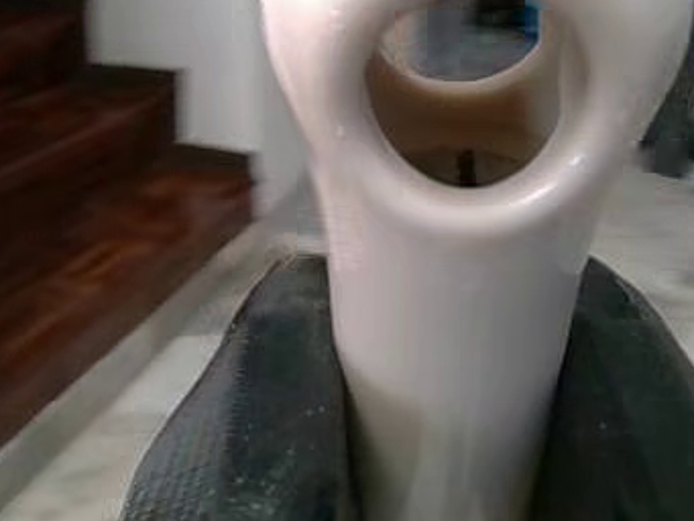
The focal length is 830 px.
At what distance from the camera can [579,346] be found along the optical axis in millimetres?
77

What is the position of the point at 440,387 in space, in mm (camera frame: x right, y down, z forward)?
(8, 10, 66)

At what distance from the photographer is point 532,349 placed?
2.67 inches

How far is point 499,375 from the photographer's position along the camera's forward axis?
0.067 metres

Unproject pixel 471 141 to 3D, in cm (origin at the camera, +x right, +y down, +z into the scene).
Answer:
(1.0, -1.0, 6.8)

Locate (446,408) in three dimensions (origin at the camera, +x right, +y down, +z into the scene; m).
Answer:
(0.008, 0.012, 0.068)

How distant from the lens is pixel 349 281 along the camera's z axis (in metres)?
0.067

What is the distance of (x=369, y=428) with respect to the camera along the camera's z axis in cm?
7.2

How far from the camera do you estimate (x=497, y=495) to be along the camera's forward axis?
7.8 centimetres

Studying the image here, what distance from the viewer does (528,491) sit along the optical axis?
0.081 m

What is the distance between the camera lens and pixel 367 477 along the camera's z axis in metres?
0.074

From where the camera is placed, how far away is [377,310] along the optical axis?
66 mm
